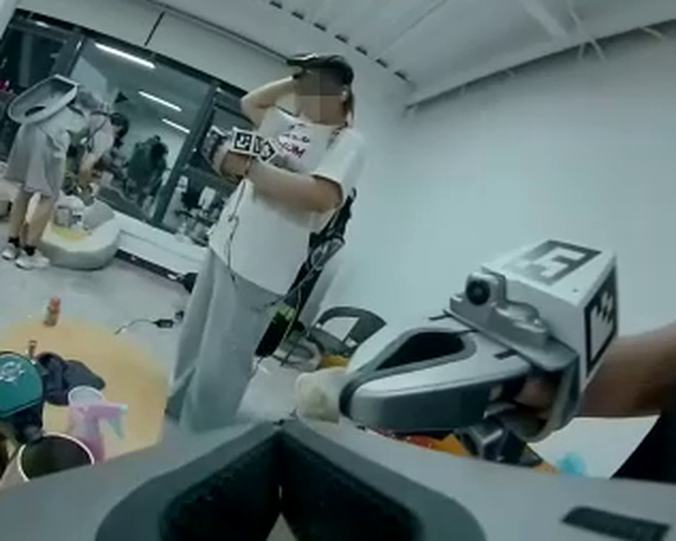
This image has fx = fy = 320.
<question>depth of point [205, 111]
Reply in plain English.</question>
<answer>Along the camera's viewing axis, point [205, 111] is 116.8 inches out.</answer>
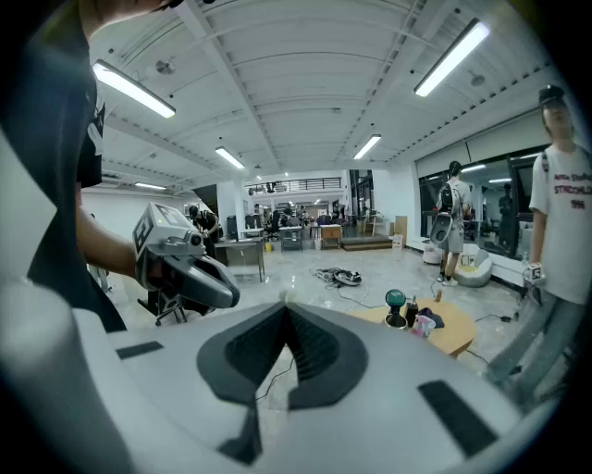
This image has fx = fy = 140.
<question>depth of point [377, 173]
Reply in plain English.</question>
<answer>Along the camera's viewing axis, point [377, 173] is 175.2 inches out.</answer>
